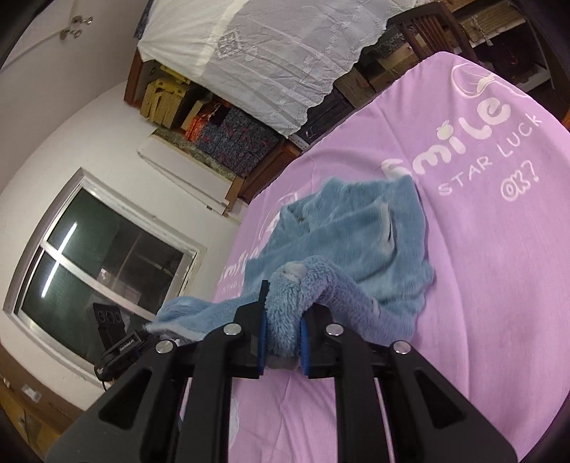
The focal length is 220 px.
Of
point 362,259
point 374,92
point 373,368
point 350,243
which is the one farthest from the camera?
point 374,92

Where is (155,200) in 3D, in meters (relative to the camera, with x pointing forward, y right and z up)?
(1.312, -0.872, 0.222)

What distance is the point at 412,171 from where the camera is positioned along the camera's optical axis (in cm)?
27.3

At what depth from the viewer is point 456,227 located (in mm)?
179

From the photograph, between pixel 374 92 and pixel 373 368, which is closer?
pixel 373 368

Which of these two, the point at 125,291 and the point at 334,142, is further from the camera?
the point at 125,291

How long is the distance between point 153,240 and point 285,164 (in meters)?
1.055

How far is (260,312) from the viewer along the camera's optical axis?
88 mm

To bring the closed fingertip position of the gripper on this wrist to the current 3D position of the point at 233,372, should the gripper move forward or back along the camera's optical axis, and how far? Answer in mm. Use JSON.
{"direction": "back", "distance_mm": 65}

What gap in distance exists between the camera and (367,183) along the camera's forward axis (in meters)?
0.314

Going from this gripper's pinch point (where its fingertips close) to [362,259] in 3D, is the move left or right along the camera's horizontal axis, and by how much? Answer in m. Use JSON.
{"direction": "right", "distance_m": 0.091}

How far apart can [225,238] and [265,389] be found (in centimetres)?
135.2

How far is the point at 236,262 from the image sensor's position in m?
0.697

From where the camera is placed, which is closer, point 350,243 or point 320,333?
point 320,333

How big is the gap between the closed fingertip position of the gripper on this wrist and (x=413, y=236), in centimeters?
16.1

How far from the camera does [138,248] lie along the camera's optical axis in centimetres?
126.3

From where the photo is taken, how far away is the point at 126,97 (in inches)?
48.45

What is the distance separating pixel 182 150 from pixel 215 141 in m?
0.282

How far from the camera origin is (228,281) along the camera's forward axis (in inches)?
26.29

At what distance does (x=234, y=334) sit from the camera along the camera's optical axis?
7.4cm

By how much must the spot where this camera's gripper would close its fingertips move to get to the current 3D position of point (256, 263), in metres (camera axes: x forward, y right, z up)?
(0.332, -0.056, -0.028)

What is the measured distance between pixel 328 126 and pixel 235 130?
646 mm

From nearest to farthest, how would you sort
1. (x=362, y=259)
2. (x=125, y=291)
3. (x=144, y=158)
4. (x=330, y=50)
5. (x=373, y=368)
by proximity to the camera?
1. (x=373, y=368)
2. (x=362, y=259)
3. (x=330, y=50)
4. (x=125, y=291)
5. (x=144, y=158)

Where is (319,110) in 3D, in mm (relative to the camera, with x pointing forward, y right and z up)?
(1092, 211, 693)

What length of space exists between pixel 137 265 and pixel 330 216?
1.397 meters

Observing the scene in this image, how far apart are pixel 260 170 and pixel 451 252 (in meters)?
1.439

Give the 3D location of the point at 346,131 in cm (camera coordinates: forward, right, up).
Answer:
(50.9, 16.7, 26.4)
